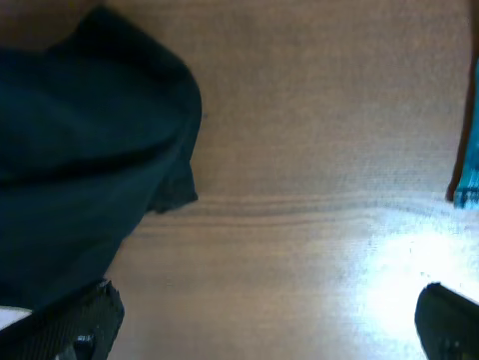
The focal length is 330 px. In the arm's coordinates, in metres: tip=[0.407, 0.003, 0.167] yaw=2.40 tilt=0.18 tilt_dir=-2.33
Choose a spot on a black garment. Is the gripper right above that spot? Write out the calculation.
Black garment: pixel (77, 115)
Going straight down, the gripper lands at: (268, 169)
Gap right in the image ≈ -0.110 m
Gap up in the image ≈ 0.047 m
Image right, in the arm's axes = (cos(yaw), sin(yaw)) = (cos(2.40), sin(2.40)) = (-0.737, 0.675)
Image up, in the arm's axes = (-sin(yaw), cos(yaw)) = (-0.675, -0.737)
Move = gap right × image right + gap up × image up = -0.110 × (-0.737, 0.675) + 0.047 × (-0.675, -0.737) = (0.049, -0.109) m
Target = tip + move = (0.407, 0.003) + (0.049, -0.109) = (0.456, -0.106) m
Distance to move = √(0.049² + (-0.109)²) = 0.120 m
Lined up (within 0.02 m)? 0.120 ≥ 0.02, so no
